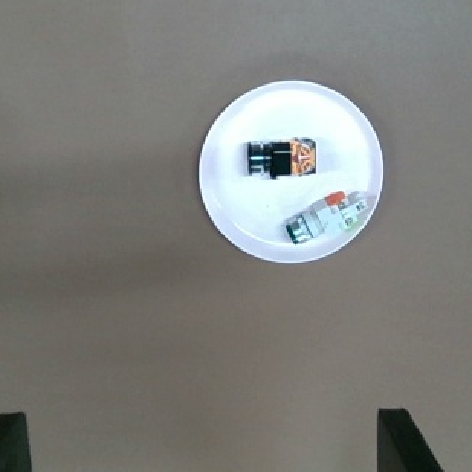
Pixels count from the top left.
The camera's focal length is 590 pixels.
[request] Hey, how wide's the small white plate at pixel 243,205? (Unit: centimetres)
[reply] About 18.6 cm.
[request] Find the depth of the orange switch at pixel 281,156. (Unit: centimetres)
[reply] About 58.1 cm.
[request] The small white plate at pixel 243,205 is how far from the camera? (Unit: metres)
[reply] About 0.615 m.
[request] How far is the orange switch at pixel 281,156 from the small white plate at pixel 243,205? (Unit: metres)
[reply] About 0.070 m.
